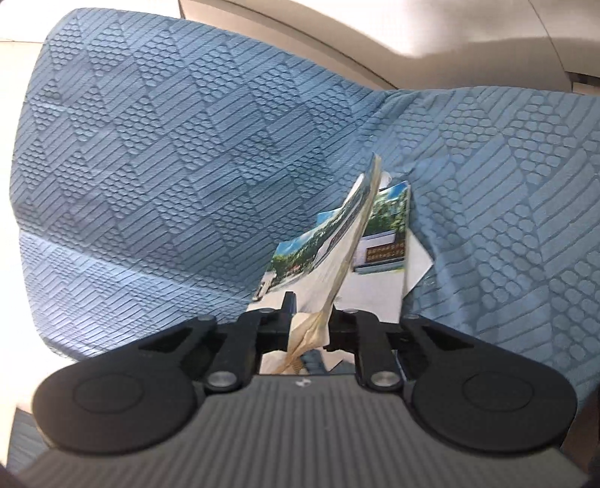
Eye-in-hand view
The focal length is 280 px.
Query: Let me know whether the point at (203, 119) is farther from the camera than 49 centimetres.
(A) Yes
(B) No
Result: B
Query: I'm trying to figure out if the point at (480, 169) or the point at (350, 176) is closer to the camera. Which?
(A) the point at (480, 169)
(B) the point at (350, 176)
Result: A
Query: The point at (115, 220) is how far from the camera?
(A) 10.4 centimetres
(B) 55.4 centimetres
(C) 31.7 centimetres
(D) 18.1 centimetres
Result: C
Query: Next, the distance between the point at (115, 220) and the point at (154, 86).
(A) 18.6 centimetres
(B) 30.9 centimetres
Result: A
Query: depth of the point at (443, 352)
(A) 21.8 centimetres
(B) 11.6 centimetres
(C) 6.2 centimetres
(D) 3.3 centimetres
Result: C
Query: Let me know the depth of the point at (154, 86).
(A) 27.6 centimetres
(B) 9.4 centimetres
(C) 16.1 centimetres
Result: A
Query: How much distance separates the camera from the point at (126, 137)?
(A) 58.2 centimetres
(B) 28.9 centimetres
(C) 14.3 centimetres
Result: B
